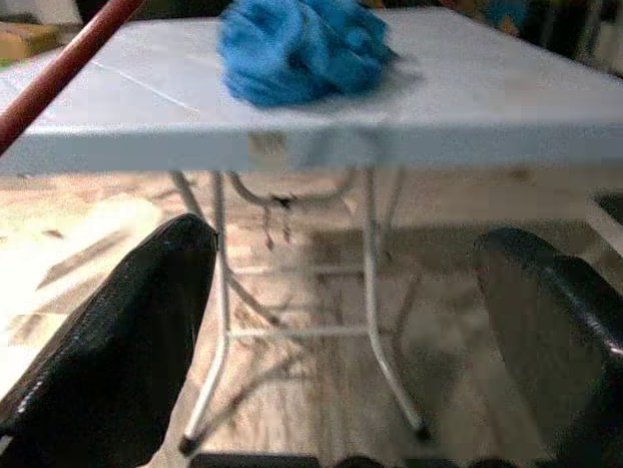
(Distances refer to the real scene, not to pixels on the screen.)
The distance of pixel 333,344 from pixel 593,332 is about 40 in.
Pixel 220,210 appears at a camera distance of 35 in.
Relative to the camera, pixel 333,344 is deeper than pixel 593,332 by 39 in.
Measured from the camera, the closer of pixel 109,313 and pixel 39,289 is pixel 109,313.
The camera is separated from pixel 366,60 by 14 in.
